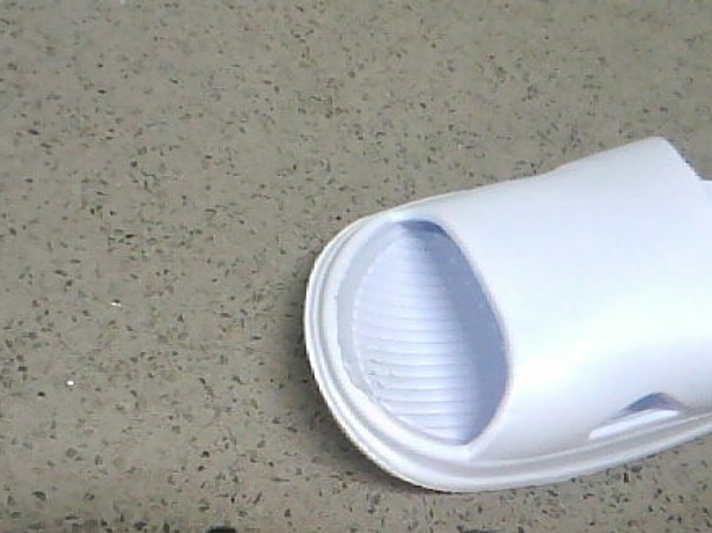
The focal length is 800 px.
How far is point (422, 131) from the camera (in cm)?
30.4
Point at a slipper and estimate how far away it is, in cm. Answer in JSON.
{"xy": [577, 318], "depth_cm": 22.0}
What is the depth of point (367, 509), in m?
0.228
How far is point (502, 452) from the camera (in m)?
0.215
